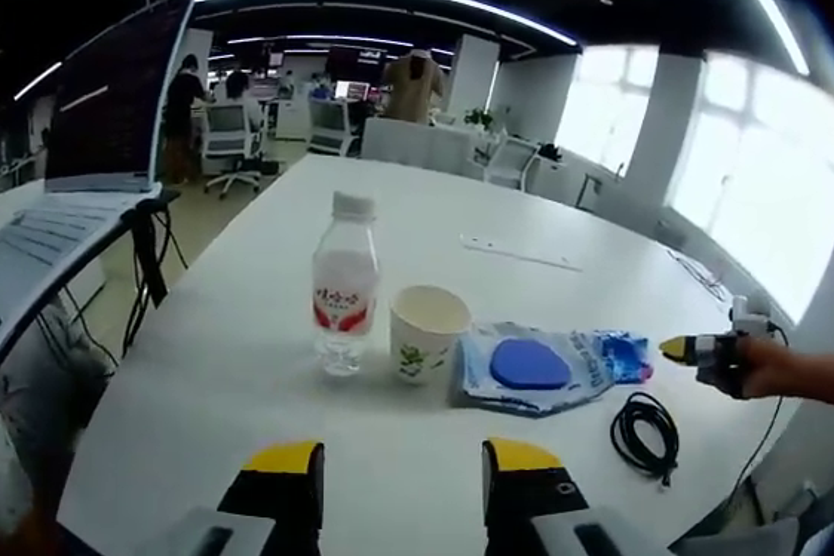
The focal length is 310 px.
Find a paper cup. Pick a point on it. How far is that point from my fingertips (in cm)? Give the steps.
Where the fingertips would meet: pixel (397, 428), depth: about 12.4 cm
Paper cup: pixel (429, 316), depth: about 28.3 cm
Ahead = object depth - fingertip depth = 28.3 - 12.4 = 15.9 cm
Right of the fingertips: about 2.6 cm
Down from the fingertips: about -4.2 cm
Total distance = sqrt(ahead^2 + right^2 + down^2) = sqrt(15.9^2 + 2.6^2 + (-4.2)^2) = 16.6 cm
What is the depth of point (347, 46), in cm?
235.7
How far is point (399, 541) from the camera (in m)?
0.182
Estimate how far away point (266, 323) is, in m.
0.331
